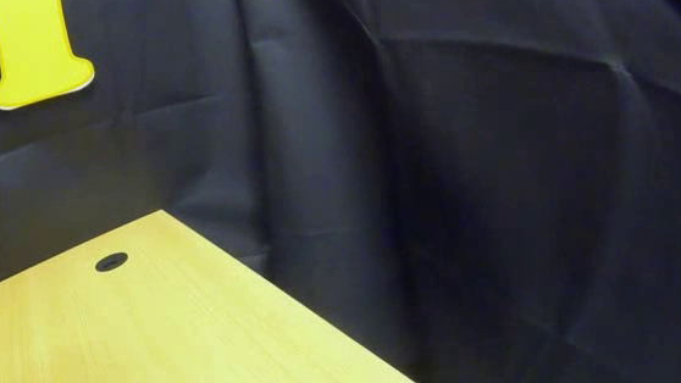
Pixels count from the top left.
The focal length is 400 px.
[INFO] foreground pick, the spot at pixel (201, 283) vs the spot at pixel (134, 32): The spot at pixel (201, 283).
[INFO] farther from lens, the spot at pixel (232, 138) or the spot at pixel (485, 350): The spot at pixel (232, 138).
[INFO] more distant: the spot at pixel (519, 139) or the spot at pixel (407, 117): The spot at pixel (407, 117).
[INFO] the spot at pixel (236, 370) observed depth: 28 centimeters.
